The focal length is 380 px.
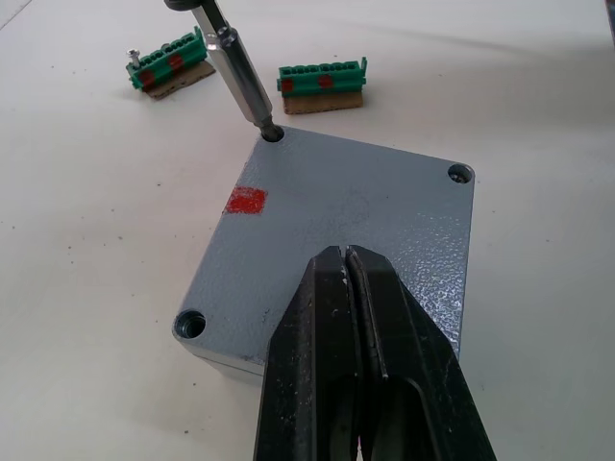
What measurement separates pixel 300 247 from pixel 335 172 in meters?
0.028

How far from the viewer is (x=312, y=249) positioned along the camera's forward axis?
0.345 ft

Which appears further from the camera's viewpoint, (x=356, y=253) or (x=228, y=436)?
(x=228, y=436)

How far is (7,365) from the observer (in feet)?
0.481

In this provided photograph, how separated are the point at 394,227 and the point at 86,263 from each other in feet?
0.454

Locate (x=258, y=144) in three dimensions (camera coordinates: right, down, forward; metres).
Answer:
(-0.017, -0.028, 0.126)

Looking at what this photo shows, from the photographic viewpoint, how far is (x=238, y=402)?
0.139 m

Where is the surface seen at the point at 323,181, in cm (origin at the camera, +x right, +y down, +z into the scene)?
(0.4, -1.5, 11.7)

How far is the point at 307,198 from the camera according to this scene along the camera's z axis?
11.4 centimetres

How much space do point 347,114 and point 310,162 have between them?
0.345 feet

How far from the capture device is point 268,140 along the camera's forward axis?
5.04 inches

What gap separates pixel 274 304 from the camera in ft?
0.316

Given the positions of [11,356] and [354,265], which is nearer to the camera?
[354,265]

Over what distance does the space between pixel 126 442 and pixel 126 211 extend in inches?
3.93

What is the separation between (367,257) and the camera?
9.3cm

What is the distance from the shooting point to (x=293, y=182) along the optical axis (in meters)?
0.117

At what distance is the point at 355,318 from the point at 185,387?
99 mm

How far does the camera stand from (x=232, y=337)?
0.311ft

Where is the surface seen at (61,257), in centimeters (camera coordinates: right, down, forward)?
(-11.2, 1.3, 16.9)

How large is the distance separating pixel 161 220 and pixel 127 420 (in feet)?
0.279

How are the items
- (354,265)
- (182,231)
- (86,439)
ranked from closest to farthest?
(354,265) → (86,439) → (182,231)

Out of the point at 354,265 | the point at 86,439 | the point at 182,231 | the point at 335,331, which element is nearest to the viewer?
the point at 335,331

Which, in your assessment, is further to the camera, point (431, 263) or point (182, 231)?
point (182, 231)
